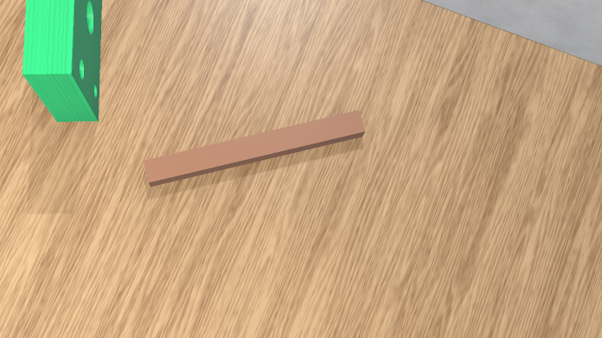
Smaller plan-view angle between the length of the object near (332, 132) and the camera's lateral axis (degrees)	15
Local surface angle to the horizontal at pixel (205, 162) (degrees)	0
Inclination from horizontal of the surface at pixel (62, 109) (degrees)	90
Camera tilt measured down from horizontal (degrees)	74
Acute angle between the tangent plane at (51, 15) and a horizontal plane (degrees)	0
